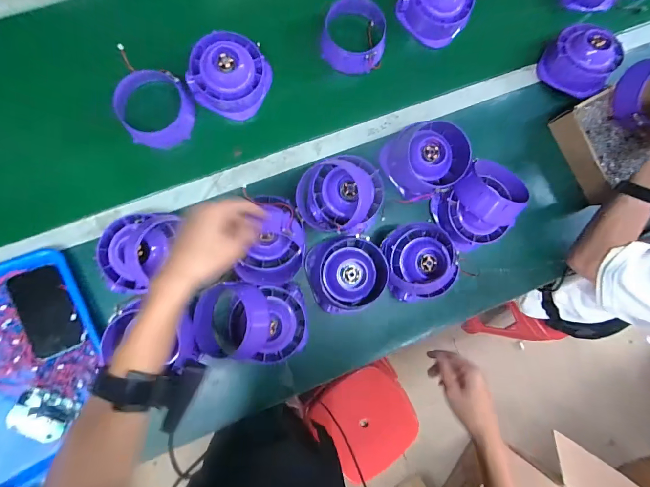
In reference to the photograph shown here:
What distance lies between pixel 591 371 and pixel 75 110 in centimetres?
203.4

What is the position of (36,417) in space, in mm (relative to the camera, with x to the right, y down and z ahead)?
(-464, 281, 531)

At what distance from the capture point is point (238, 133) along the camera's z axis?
950 millimetres

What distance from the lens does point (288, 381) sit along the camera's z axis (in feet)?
2.011

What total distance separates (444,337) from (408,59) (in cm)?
107.0

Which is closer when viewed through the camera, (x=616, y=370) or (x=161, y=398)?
(x=161, y=398)

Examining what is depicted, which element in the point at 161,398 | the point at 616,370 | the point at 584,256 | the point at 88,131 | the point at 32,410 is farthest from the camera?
the point at 616,370

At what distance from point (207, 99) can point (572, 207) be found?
2.495ft

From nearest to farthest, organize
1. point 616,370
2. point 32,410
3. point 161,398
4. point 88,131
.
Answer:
1. point 161,398
2. point 32,410
3. point 88,131
4. point 616,370

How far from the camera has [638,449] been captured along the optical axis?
1.341 m

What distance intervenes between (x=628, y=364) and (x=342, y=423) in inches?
52.26

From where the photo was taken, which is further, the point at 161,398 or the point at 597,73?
the point at 597,73

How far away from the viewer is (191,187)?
60.7 cm

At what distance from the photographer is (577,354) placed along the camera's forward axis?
1433mm

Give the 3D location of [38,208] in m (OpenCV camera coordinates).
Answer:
(-0.685, -0.084, 0.791)

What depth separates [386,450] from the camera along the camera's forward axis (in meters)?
0.904

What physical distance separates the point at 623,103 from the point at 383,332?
617mm

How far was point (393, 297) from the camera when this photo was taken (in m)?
0.624

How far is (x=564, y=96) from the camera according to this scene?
0.690m

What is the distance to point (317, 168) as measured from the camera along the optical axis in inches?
23.11

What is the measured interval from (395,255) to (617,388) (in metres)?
1.490

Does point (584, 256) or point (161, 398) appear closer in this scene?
point (161, 398)

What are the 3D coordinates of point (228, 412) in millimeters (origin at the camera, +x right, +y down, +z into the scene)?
(-172, 303, 593)
